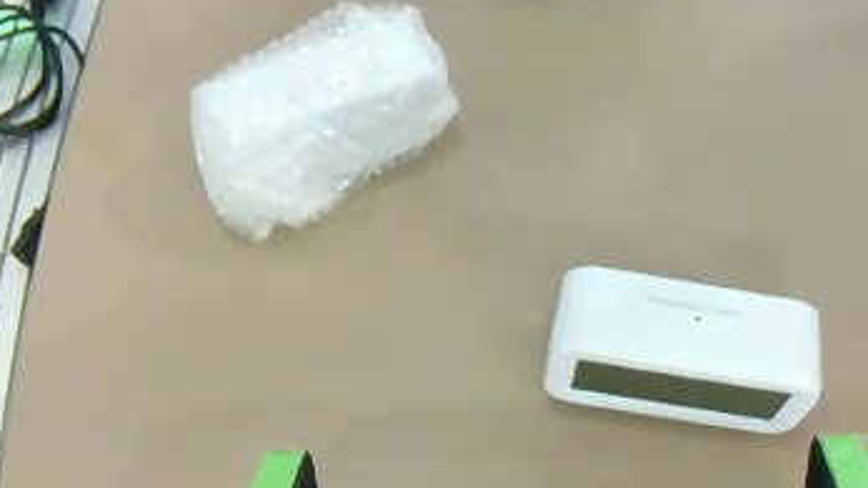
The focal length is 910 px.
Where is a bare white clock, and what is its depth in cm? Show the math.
Location: (686, 349)
Opposite edges: (553, 330), (822, 373)
Apparent size = √((822 - 553)² + (373 - 330)²) = 272 px
True size ≈ 13.4 cm
Distance from the camera = focal length × true size / apparent size = 910 × 13.4 / 272 = 44.8 cm
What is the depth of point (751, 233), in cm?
54.6
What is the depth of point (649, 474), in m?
0.47
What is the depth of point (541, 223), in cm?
54.1
